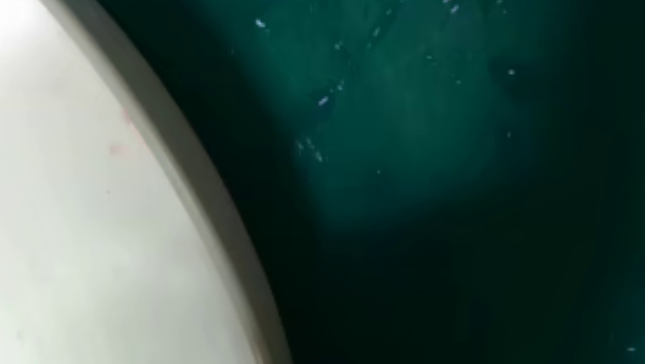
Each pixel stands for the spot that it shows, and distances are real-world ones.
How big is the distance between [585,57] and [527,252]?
0.023 meters

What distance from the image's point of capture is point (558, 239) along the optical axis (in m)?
0.084

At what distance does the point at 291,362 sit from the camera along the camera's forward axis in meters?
0.097

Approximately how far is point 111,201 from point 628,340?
6.6cm

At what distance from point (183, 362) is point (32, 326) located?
0.025m

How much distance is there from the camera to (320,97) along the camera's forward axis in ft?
0.283

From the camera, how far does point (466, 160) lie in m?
0.084

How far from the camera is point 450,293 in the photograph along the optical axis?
0.293ft

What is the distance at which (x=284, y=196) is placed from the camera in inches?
3.61

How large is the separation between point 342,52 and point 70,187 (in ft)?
0.135

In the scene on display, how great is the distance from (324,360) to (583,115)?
46 mm

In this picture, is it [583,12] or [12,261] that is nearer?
[583,12]

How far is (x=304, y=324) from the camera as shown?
0.318ft

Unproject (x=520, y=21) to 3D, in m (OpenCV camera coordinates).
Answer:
(0.021, -0.017, 0.078)

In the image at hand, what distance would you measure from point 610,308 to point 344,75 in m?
0.041

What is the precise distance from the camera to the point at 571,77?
0.256ft

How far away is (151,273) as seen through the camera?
0.319ft

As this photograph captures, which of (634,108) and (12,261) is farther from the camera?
(12,261)

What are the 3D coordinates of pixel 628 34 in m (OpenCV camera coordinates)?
(0.031, -0.015, 0.075)

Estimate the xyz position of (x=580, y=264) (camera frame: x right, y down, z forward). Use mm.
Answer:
(30, 9, 84)
